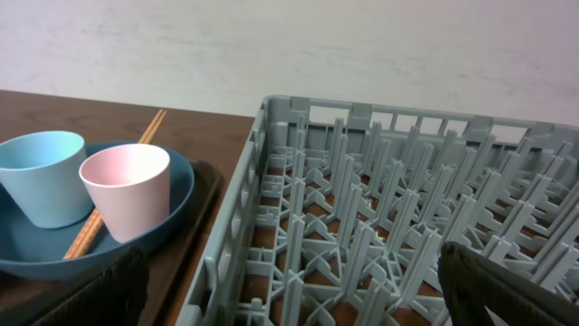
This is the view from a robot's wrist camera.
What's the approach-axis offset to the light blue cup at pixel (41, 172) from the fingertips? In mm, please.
157 mm more.
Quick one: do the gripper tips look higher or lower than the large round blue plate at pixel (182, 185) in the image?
The gripper tips are lower in the image.
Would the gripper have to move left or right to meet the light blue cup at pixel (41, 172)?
Left, I think.
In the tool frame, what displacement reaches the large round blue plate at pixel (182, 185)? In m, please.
Move the gripper 0.126 m left, 0.099 m down and 0.233 m forward.
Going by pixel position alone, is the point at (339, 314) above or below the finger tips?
In the image, the point at (339, 314) is below the finger tips.
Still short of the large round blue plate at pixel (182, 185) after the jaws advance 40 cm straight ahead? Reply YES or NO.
NO
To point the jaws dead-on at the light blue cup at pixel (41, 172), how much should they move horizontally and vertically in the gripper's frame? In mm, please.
To line the gripper up with the light blue cup at pixel (41, 172) in its own frame, it should move 219 mm left and 44 mm down.
